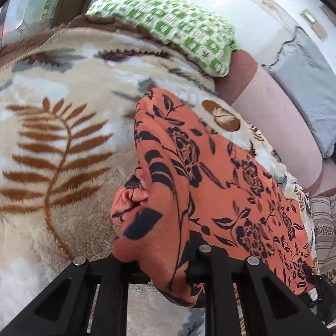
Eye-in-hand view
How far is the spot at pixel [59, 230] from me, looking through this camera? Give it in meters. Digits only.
0.087
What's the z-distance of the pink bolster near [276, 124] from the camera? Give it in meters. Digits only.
0.493
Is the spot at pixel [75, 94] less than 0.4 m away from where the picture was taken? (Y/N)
Y
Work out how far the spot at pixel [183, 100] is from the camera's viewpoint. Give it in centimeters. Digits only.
30.2
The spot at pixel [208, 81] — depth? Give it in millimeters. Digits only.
436
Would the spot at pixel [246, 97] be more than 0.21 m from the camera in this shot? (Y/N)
Y
